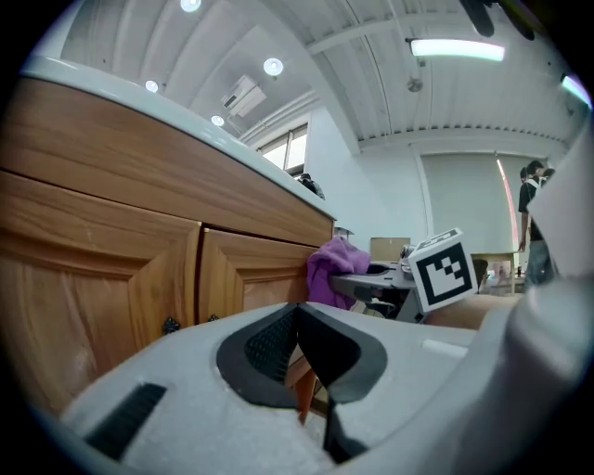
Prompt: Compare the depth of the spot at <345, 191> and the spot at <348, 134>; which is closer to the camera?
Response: the spot at <348, 134>

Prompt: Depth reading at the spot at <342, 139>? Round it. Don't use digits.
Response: nine feet

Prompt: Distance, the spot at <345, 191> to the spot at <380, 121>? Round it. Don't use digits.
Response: five feet

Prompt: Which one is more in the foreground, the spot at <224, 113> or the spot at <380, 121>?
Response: the spot at <380, 121>

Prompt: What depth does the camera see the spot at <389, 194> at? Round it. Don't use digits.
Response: seven feet

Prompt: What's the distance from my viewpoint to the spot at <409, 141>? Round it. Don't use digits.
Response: six feet

